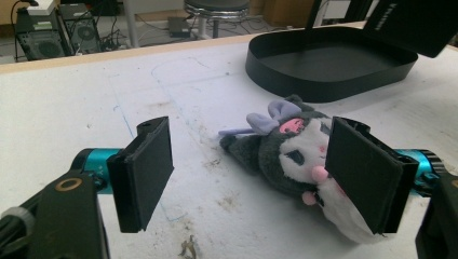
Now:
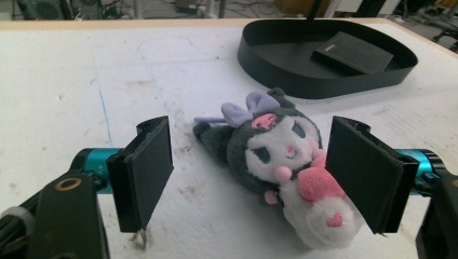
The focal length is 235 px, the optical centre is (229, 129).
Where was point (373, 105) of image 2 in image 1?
[383, 101]
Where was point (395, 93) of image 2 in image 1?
[402, 88]
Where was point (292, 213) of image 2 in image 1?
[334, 210]
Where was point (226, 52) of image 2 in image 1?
[234, 67]
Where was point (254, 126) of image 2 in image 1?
[283, 132]
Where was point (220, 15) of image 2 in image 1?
[214, 35]
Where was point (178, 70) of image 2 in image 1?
[193, 89]
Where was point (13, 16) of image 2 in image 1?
[16, 58]
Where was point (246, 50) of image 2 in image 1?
[255, 63]
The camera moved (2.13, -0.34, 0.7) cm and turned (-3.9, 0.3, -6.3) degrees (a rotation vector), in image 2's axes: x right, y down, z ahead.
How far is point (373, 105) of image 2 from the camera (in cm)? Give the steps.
Same point in image 1: (383, 101)
Lens distortion: small
With the camera's turn undone = (383, 101) rotated by (3.9, -0.3, 6.3) degrees = (386, 102)
Parallax in x = 386 − 373 = 13 px
Pixels from centre = 386 − 229 = 157 px
Depth = (focal length × move right − pixels from centre × move ahead) / parallax = (235 × 2.13 − 157 × 0.7) / 13 = (500.55 − 109.9) / 13 = 390.65 / 13 = 30.0 cm
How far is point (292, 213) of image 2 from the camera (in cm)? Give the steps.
Same point in image 1: (334, 210)
Lens distortion: small
With the camera's turn undone = (334, 210) rotated by (3.9, -0.3, 6.3) degrees = (322, 203)
Parallax in x = 322 − 292 = 30 px
Pixels from centre = 322 − 229 = 93 px
Depth = (focal length × move right − pixels from centre × move ahead) / parallax = (235 × 2.13 − 93 × 0.7) / 30 = (500.55 − 65.1) / 30 = 435.45 / 30 = 14.5 cm
